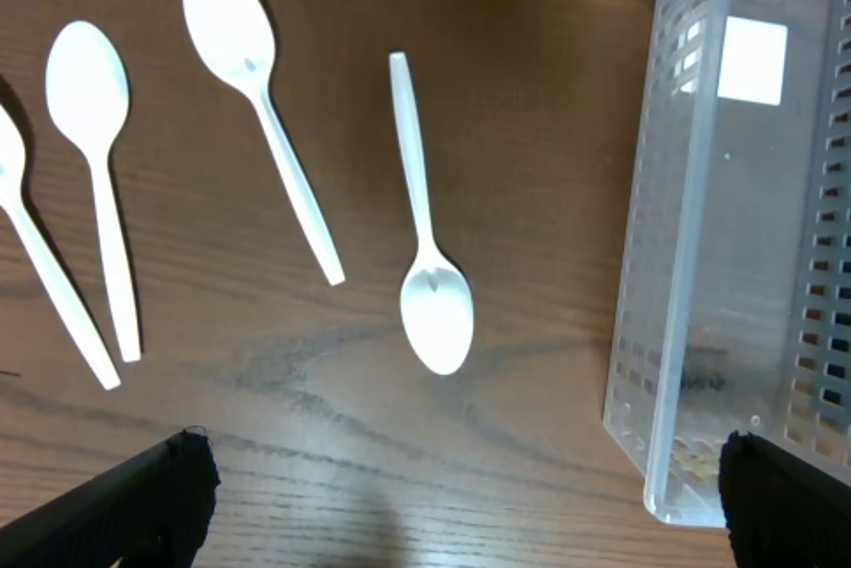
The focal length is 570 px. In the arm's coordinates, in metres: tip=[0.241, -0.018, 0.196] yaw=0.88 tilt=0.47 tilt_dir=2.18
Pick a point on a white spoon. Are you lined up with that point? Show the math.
White spoon: pixel (435, 287)
Where the gripper would land: (407, 324)
Error right in the image ≈ 0.013 m
Error up in the image ≈ 0.020 m
Image right, in the arm's axes = (cos(yaw), sin(yaw)) = (cos(0.88), sin(0.88)) = (0.637, 0.771)
Image up, in the arm's axes = (-sin(yaw), cos(yaw)) = (-0.771, 0.637)
Move = error right * image right + error up * image up = 0.013 * (0.637, 0.771) + 0.020 * (-0.771, 0.637) = (-0.007, 0.023) m
New position = tip + move = (0.241, -0.018) + (-0.007, 0.023) = (0.234, 0.005) m
Distance to move = sqrt((-0.007)^2 + 0.023^2) = 0.024 m
Lined up (within 0.02 m)? 0.024 >= 0.02, so no
